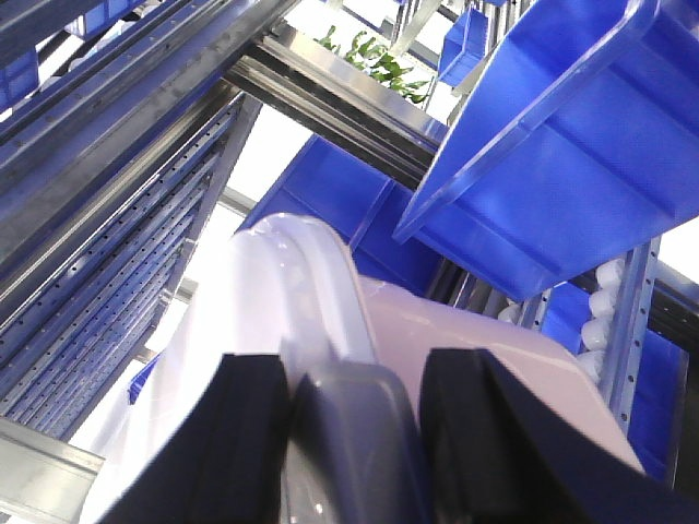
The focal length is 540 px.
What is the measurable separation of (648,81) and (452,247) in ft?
0.951

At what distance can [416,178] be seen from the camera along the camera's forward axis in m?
0.832

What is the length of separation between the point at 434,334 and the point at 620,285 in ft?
1.852

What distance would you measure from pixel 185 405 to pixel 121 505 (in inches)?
3.68

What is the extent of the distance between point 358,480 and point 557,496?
0.112 ft

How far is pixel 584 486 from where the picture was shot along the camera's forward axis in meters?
0.066

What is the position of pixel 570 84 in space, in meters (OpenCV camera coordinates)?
(0.145, -0.104, 0.353)

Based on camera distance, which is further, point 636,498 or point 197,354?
point 197,354

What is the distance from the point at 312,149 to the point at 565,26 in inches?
17.74

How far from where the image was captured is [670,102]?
1.122 feet

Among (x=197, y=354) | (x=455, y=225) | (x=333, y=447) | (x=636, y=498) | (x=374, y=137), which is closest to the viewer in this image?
(x=636, y=498)

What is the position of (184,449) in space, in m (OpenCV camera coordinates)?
(-0.024, 0.030, 0.078)

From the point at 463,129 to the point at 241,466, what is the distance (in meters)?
0.676

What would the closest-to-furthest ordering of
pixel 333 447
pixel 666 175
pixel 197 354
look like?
1. pixel 333 447
2. pixel 197 354
3. pixel 666 175

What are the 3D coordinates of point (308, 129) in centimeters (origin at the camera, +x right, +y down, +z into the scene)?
(-6.5, -18.8, 88.4)

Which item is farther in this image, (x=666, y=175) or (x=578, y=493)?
(x=666, y=175)

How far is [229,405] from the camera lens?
8.9cm

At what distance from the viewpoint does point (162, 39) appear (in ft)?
1.856

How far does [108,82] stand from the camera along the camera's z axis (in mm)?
493

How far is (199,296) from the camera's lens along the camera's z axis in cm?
18.0

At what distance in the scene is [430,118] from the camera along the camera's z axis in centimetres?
83.2

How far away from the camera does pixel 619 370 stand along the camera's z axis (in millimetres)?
571

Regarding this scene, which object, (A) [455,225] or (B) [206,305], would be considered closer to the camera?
(B) [206,305]
